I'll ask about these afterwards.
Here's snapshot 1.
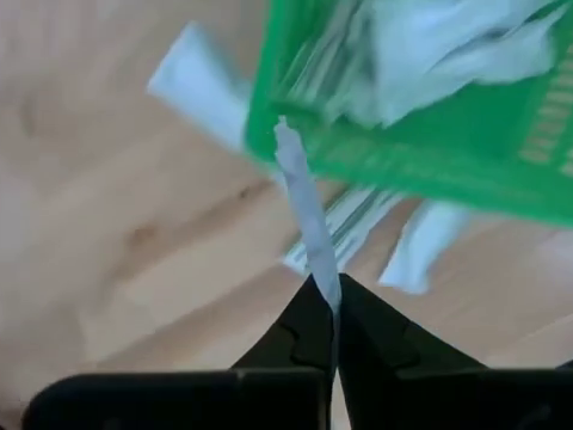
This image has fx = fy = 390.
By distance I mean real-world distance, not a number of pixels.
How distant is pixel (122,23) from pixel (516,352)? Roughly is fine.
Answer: roughly 296 mm
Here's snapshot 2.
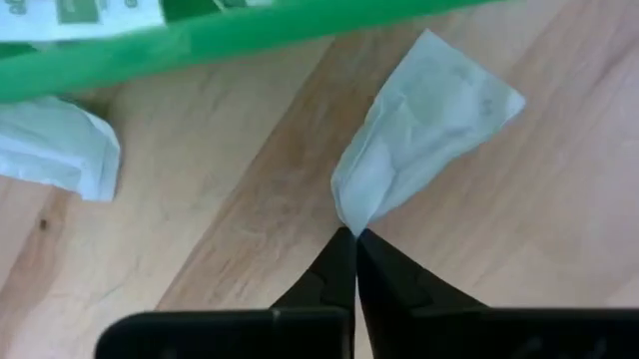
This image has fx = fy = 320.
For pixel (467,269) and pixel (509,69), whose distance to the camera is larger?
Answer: pixel (467,269)
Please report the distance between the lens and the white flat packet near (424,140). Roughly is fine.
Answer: roughly 101 mm
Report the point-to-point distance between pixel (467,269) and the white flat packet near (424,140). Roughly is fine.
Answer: roughly 52 mm
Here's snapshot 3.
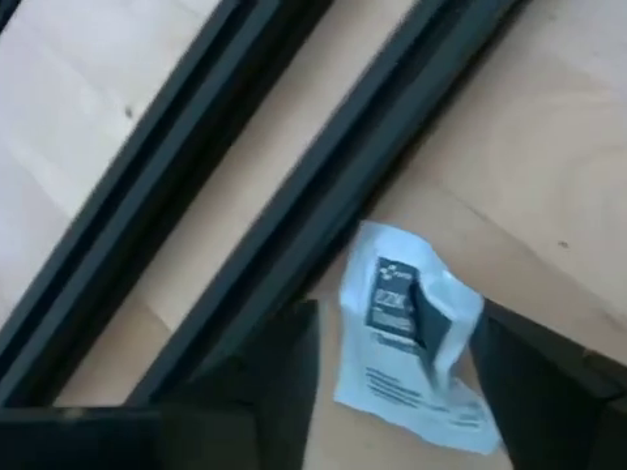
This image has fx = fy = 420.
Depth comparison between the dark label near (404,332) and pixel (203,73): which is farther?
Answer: pixel (203,73)
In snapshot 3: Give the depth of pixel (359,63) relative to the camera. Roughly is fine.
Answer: roughly 136 mm
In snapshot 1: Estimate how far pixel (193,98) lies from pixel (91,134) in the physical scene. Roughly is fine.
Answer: roughly 49 mm
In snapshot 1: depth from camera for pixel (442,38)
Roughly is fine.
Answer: roughly 149 mm
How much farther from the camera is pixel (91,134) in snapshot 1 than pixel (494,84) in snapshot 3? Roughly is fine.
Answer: 52 mm
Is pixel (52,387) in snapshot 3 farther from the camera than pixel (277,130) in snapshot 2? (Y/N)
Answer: Y
